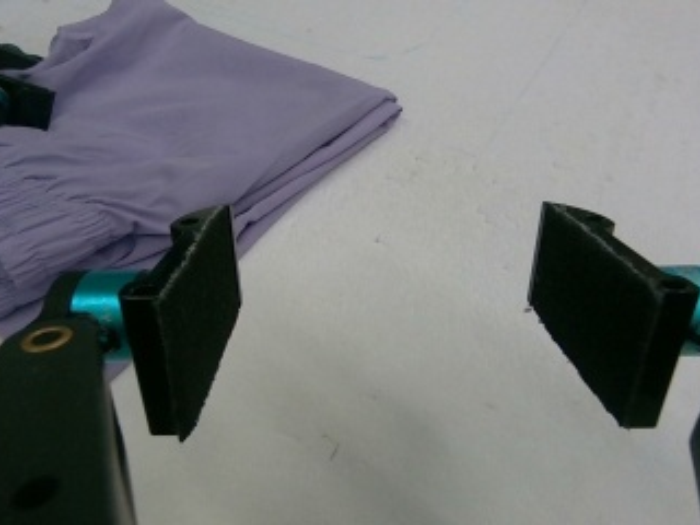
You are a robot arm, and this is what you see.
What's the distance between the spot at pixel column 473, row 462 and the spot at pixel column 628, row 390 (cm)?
7.8 centimeters.
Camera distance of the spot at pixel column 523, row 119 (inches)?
9.7 inches.
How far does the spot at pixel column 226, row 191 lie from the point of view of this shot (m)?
0.197 meters.
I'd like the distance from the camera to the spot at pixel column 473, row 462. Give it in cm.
14.6 centimeters.
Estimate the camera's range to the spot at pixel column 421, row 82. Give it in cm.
27.2 centimeters.
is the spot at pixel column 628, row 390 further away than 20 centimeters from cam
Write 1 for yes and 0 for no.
0
